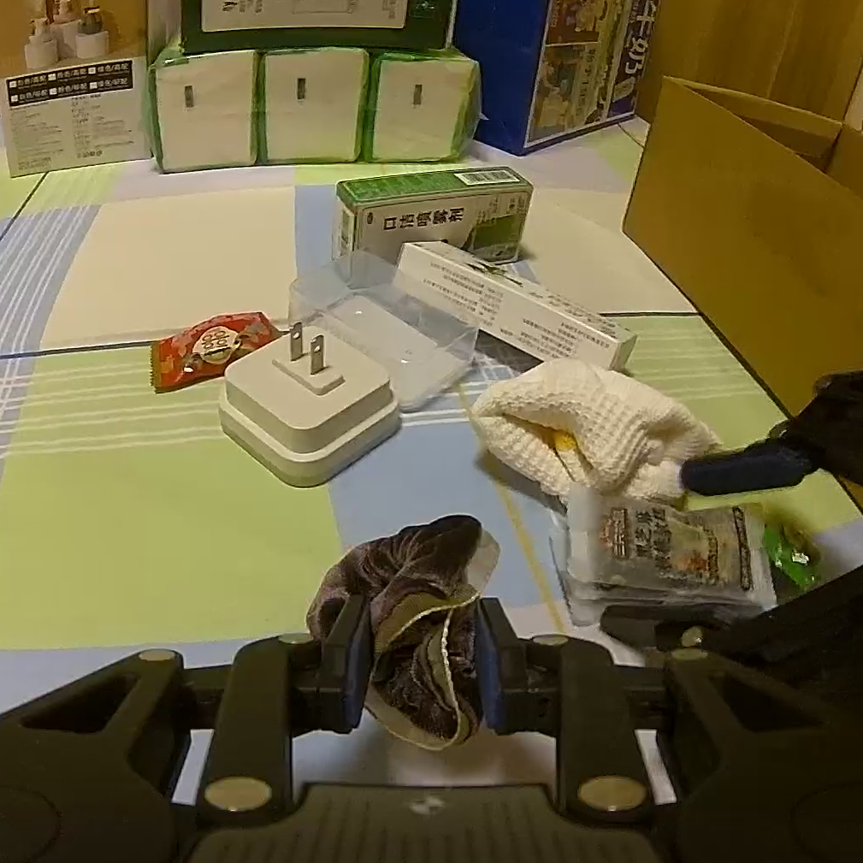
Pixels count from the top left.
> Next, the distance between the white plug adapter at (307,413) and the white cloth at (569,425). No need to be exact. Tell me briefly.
~4 inches
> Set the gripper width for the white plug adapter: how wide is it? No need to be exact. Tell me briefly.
About 3 inches.
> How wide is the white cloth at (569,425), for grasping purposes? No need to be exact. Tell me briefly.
2 inches, roughly.
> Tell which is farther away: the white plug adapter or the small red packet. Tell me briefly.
I think the small red packet.
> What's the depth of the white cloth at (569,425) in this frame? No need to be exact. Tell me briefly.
It's roughly 10 inches from the lens.
